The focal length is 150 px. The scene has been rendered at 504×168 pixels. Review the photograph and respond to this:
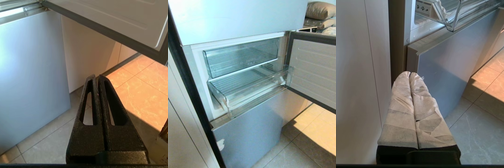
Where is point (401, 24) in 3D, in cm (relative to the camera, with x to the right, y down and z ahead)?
(-5.2, -16.4, 42.3)

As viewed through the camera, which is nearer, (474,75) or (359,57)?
(359,57)

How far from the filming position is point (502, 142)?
1.17 m

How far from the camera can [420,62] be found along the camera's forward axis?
466 millimetres

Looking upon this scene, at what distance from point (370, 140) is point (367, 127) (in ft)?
0.36

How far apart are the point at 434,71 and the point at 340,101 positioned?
338mm

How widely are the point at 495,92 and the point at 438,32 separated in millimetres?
1161

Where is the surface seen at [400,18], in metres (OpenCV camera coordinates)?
(-0.055, -0.178, 0.412)

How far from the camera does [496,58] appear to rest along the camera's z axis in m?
1.87

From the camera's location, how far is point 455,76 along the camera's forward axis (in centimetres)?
82.3

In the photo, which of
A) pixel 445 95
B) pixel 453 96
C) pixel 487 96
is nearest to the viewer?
pixel 445 95

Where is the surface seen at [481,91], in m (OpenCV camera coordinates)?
(0.544, 0.068, 1.488)

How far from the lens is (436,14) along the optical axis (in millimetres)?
435

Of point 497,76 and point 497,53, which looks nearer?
point 497,76

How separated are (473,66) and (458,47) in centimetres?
41.1

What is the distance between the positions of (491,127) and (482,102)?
0.774ft

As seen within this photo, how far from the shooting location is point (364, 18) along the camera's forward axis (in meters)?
0.33

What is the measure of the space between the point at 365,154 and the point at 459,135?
2.325 ft

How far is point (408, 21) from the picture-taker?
0.43m

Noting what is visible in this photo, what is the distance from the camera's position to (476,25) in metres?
0.67

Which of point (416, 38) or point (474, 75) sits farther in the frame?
point (474, 75)

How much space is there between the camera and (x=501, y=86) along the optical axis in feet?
5.13

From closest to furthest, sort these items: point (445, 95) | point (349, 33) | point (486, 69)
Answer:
point (349, 33) → point (445, 95) → point (486, 69)
